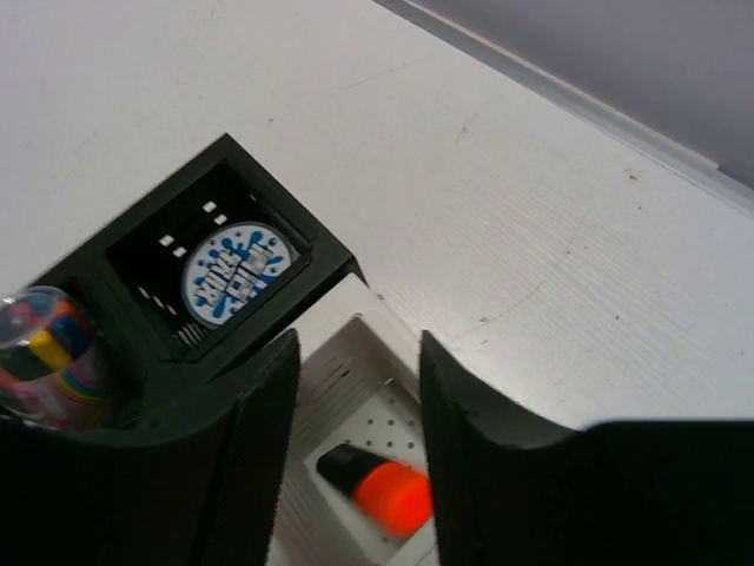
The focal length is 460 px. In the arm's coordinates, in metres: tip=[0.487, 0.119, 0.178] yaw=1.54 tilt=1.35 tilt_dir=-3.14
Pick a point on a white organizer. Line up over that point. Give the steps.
White organizer: at (352, 389)
Where the gripper would land: (400, 421)
Gap right in the picture ≈ -0.021 m
Gap up in the picture ≈ 0.010 m
Picture right, in the arm's axes = (cos(yaw), sin(yaw)) = (cos(1.54), sin(1.54)) = (0.031, 1.000)
Picture up, in the arm's axes = (-sin(yaw), cos(yaw)) = (-1.000, 0.031)
Move = gap right · picture right + gap up · picture up = -0.021 · (0.031, 1.000) + 0.010 · (-1.000, 0.031) = (-0.011, -0.021) m
New position = tip + move = (0.487, 0.119) + (-0.011, -0.021) = (0.476, 0.098) m
Length of the move = √((-0.011)² + (-0.021)²) = 0.024 m
Already lined up (within 0.02 m)? 0.024 ≥ 0.02, so no
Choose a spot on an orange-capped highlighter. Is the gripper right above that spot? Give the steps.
Orange-capped highlighter: at (382, 485)
Where the gripper would land: (400, 421)
Gap right in the picture ≈ 0.001 m
Gap up in the picture ≈ -0.040 m
Picture right, in the arm's axes = (cos(yaw), sin(yaw)) = (cos(1.54), sin(1.54)) = (0.031, 1.000)
Picture up, in the arm's axes = (-sin(yaw), cos(yaw)) = (-1.000, 0.031)
Move = gap right · picture right + gap up · picture up = 0.001 · (0.031, 1.000) + (-0.040) · (-1.000, 0.031) = (0.040, 0.000) m
New position = tip + move = (0.487, 0.119) + (0.040, 0.000) = (0.527, 0.119) m
Length of the move = √(0.040² + 0.000²) = 0.040 m
Lined up (within 0.02 m)? 0.040 ≥ 0.02, so no
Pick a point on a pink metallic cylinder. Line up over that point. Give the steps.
Pink metallic cylinder: at (48, 353)
Where the gripper would land: (400, 421)
Gap right in the picture ≈ -0.131 m
Gap up in the picture ≈ 0.007 m
Picture right, in the arm's axes = (cos(yaw), sin(yaw)) = (cos(1.54), sin(1.54)) = (0.031, 1.000)
Picture up, in the arm's axes = (-sin(yaw), cos(yaw)) = (-1.000, 0.031)
Move = gap right · picture right + gap up · picture up = -0.131 · (0.031, 1.000) + 0.007 · (-1.000, 0.031) = (-0.011, -0.131) m
New position = tip + move = (0.487, 0.119) + (-0.011, -0.131) = (0.476, -0.012) m
Length of the move = √((-0.011)² + (-0.131)²) = 0.131 m
Already lined up (within 0.02 m)? 0.131 ≥ 0.02, so no
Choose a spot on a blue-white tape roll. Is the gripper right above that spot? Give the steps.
Blue-white tape roll: at (239, 274)
Where the gripper would land: (400, 421)
Gap right in the picture ≈ -0.077 m
Gap up in the picture ≈ 0.065 m
Picture right, in the arm's axes = (cos(yaw), sin(yaw)) = (cos(1.54), sin(1.54)) = (0.031, 1.000)
Picture up, in the arm's axes = (-sin(yaw), cos(yaw)) = (-1.000, 0.031)
Move = gap right · picture right + gap up · picture up = -0.077 · (0.031, 1.000) + 0.065 · (-1.000, 0.031) = (-0.067, -0.075) m
New position = tip + move = (0.487, 0.119) + (-0.067, -0.075) = (0.420, 0.044) m
Length of the move = √((-0.067)² + (-0.075)²) = 0.101 m
Lined up (within 0.02 m)? 0.101 ≥ 0.02, so no
